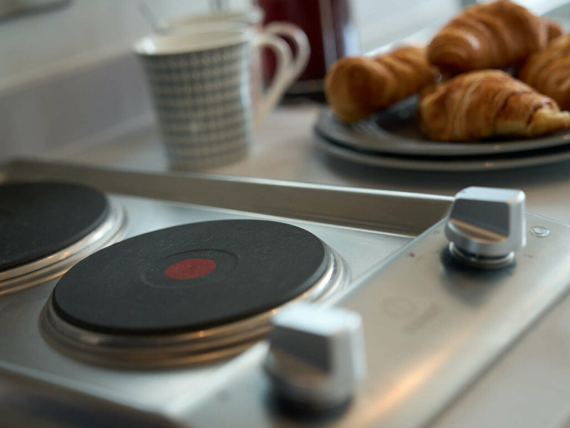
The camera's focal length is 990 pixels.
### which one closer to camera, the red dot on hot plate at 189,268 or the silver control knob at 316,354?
The silver control knob

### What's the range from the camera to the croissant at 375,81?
75.8 centimeters

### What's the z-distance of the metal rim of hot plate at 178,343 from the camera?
48.2 centimeters

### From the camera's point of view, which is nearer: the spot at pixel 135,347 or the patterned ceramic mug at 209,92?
The spot at pixel 135,347

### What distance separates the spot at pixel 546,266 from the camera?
52.0 centimeters

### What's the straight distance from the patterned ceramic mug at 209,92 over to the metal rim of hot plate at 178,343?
30.5 centimeters

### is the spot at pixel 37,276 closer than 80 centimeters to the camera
Yes

